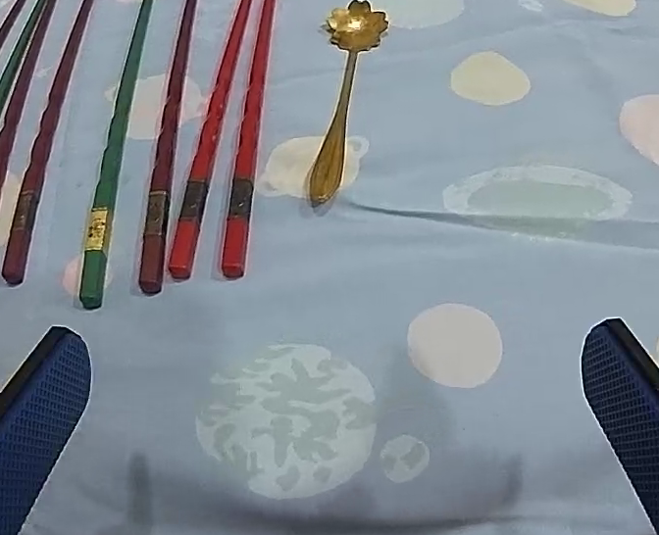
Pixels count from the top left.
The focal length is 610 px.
Q1. How far away does the point at x=443, y=108 sit from the point where this was shot? A rough figure will do.
A1. 24 cm.

Q2. How far away does the point at x=489, y=349 sit from the point where this was shot? A rough figure will do.
A2. 19 cm.

Q3. How far away does the point at x=526, y=66 sit from the point where this was shot? A rough figure will do.
A3. 26 cm.

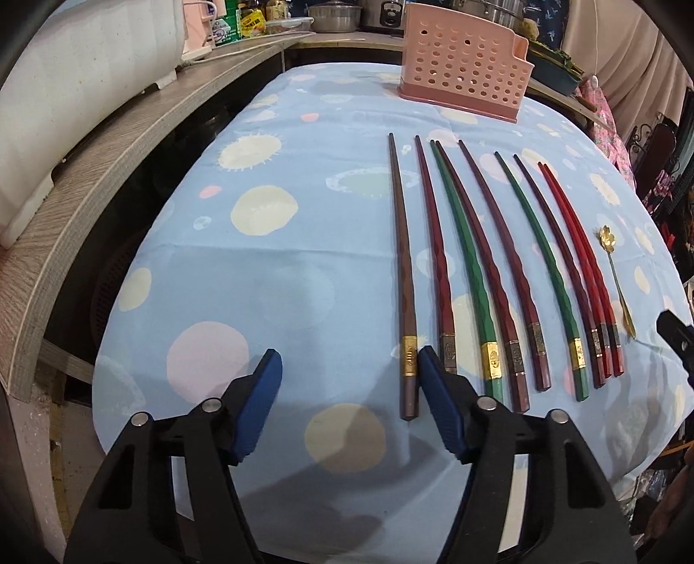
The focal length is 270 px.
Q4. How far away does the point at x=557, y=140 sit from the point where this was shot? A rough figure will do.
A4. 28 cm.

Q5. How far away does the point at x=143, y=227 sit from the point where this was shot? A rough figure will do.
A5. 42 cm.

Q6. How far away does the point at x=437, y=408 sit from the point where this was shot? A rough figure will do.
A6. 9 cm.

